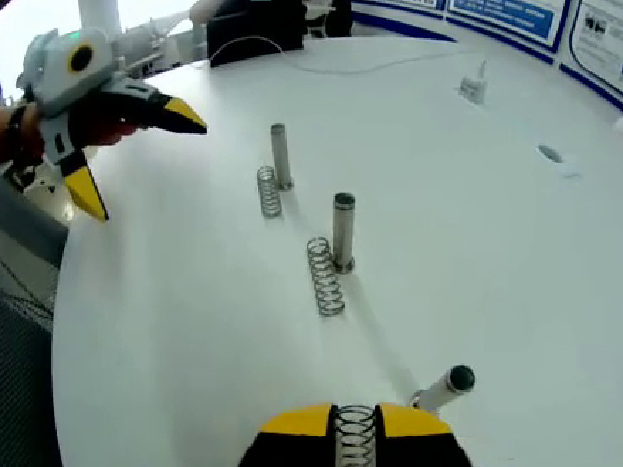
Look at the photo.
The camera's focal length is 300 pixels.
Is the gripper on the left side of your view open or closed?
Open
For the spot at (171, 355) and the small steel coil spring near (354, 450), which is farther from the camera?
spot at (171, 355)
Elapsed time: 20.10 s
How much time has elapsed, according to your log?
20.10 s
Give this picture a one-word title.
Workbench
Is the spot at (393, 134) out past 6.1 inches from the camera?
yes
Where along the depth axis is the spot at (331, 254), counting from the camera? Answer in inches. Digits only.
8.1
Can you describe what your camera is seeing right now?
A white table holds metal tubes and coil springs, with one spring held in my yellow-tipped gripper and another yellow-tipped gripper off to the left.
